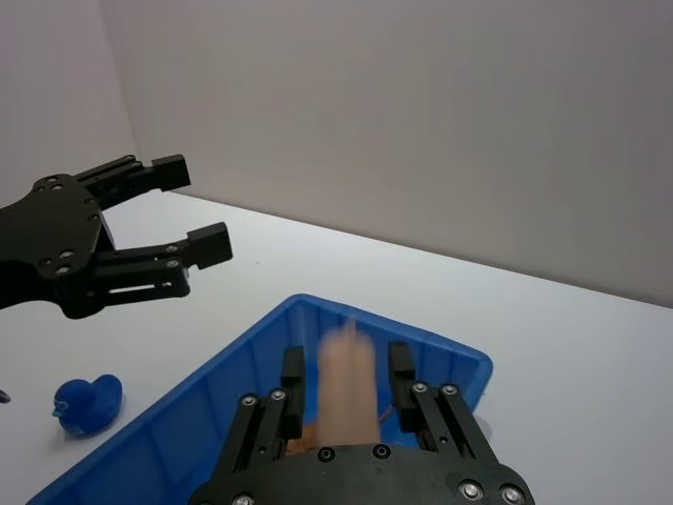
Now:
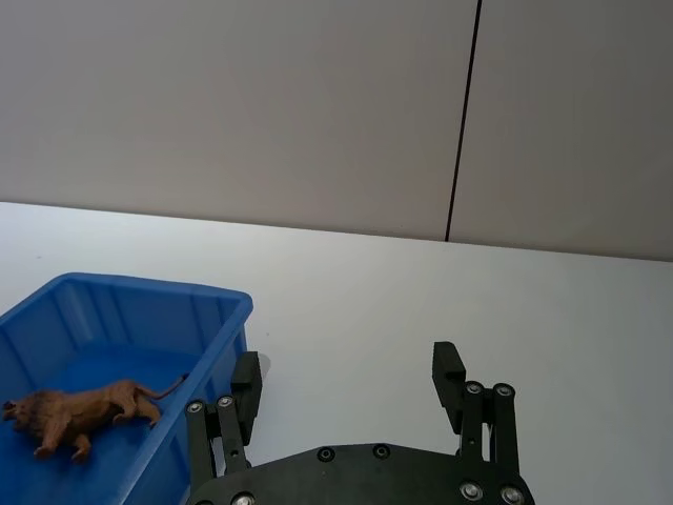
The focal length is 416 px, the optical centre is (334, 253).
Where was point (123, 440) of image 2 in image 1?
hidden
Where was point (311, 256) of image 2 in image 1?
[529, 307]
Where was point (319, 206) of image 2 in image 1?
[539, 250]
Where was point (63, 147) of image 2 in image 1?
[287, 164]
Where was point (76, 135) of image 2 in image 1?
[300, 154]
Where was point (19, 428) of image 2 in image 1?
hidden
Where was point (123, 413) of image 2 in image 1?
hidden
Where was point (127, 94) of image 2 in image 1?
[355, 118]
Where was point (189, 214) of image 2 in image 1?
[391, 238]
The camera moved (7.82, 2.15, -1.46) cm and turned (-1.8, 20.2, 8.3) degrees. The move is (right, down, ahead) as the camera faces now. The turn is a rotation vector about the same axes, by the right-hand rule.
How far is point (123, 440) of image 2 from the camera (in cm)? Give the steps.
Match in image 1: hidden, so can't triangulate
Depth ≈ 29.3 cm
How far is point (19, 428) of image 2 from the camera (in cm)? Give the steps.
Match in image 1: hidden, so can't triangulate
Depth ≈ 27.7 cm
